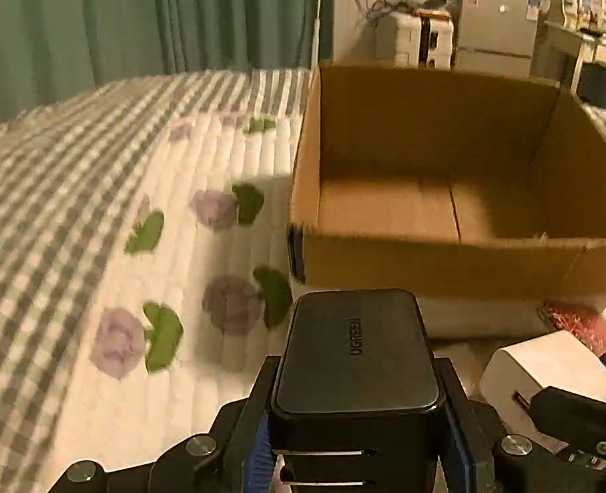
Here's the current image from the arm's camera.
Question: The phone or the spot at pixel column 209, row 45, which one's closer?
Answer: no phone in this image

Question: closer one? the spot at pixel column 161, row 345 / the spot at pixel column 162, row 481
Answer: the spot at pixel column 162, row 481

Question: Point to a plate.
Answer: not in view

